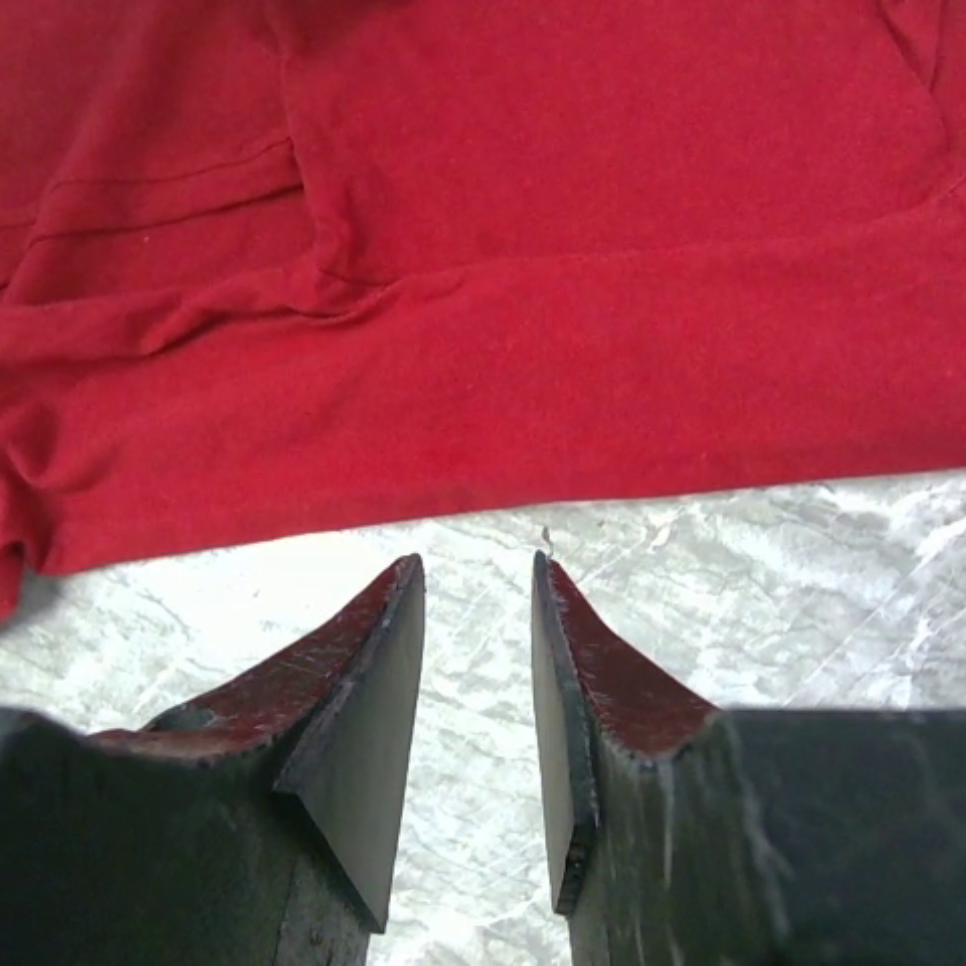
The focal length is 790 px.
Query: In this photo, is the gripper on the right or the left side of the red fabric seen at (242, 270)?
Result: Right.
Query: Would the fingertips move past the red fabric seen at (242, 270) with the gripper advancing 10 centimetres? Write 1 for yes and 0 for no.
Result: 0
